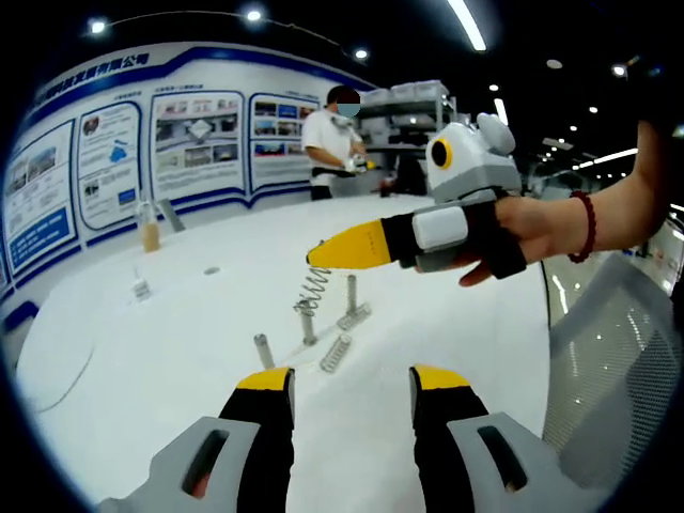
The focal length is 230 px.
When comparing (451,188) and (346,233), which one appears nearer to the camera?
(346,233)

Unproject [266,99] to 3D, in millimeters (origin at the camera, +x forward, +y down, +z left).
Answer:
(1841, -1718, 861)

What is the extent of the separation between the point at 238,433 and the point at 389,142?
8.722 ft

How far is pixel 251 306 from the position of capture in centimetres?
32.5

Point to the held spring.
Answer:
(312, 286)

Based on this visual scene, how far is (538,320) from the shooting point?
10.24 inches

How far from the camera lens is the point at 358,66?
250.4 centimetres

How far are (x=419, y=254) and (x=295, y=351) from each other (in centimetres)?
18.7

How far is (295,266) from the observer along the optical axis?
459mm

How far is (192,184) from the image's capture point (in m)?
1.630

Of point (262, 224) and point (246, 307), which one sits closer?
point (246, 307)

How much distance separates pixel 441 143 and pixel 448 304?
250 mm

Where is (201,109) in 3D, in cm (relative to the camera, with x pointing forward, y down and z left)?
(139.3, -139.4, 133.9)

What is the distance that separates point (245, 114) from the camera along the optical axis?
175.0 centimetres

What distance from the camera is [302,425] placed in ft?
0.508

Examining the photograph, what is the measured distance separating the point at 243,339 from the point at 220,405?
0.103 meters

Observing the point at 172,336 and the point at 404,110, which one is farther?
the point at 404,110

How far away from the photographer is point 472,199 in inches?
5.00
